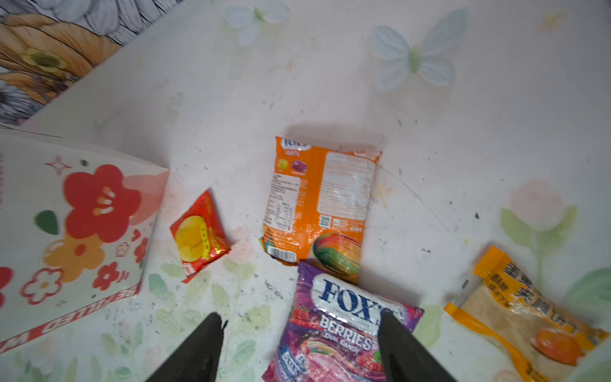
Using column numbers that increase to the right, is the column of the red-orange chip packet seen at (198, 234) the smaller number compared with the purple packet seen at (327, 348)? Yes.
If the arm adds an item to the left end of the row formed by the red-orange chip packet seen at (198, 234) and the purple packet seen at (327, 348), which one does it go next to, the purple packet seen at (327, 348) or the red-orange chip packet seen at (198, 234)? The red-orange chip packet.
